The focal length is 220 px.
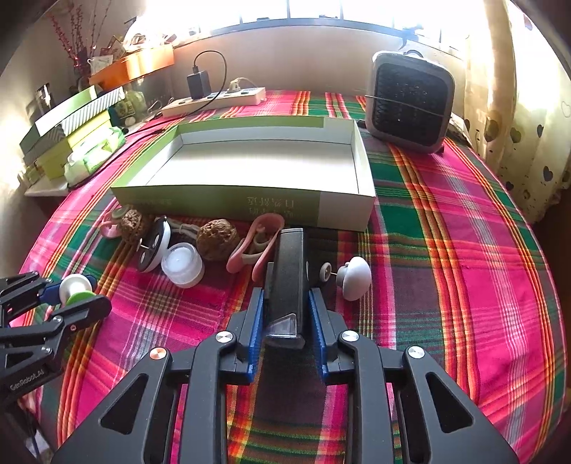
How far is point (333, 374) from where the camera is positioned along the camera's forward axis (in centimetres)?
6.5

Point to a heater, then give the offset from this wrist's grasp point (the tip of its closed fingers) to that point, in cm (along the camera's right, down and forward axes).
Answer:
(410, 100), offset (15.4, -20.8, 6.8)

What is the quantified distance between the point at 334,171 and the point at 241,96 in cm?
31.6

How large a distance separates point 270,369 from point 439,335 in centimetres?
10.7

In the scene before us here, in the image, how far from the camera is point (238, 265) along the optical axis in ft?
0.439

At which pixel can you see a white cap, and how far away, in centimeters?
(182, 264), 13.0 centimeters

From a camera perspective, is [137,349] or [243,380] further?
[137,349]

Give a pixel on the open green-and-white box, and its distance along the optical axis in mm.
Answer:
(249, 199), 154 mm

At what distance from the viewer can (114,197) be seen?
22.0cm

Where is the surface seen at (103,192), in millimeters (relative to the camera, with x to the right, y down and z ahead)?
(-262, -68, 234)

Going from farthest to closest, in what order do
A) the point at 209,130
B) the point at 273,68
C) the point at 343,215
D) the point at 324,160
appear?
the point at 273,68
the point at 209,130
the point at 324,160
the point at 343,215

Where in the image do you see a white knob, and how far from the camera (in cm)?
(353,276), 11.5 cm

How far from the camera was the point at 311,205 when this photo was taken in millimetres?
149

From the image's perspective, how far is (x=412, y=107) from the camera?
202mm

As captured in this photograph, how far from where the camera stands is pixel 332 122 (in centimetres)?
23.0

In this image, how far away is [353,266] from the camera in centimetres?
11.7

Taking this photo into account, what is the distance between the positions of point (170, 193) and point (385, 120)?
265 mm

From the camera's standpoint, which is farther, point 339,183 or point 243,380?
point 339,183

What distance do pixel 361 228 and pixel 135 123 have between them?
66.7 cm

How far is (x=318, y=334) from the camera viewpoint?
82 millimetres

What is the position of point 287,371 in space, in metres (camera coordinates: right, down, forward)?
(0.002, 0.071, 0.103)
